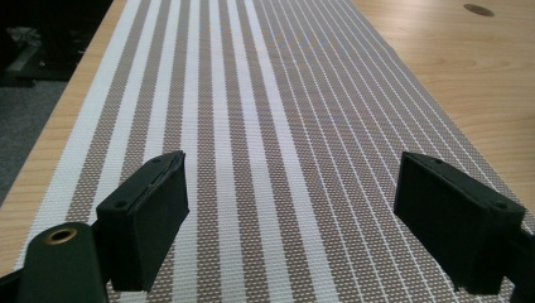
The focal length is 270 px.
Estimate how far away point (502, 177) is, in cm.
20.6
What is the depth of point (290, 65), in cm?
26.7
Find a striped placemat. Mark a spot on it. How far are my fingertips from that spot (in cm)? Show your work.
Where the fingertips would meet: pixel (290, 169), depth ≈ 11.4 cm
Striped placemat: pixel (263, 85), depth ≈ 24.1 cm
Forward = object depth - fingertip depth = 24.1 - 11.4 = 12.7 cm
Right of the fingertips ≈ -1.4 cm
Down from the fingertips ≈ -6.6 cm
Straight-line distance = √(forward² + right² + down²) = √(12.7² + (-1.4)² + (-6.6)²) = 14.4 cm
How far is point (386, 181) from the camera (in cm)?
18.7
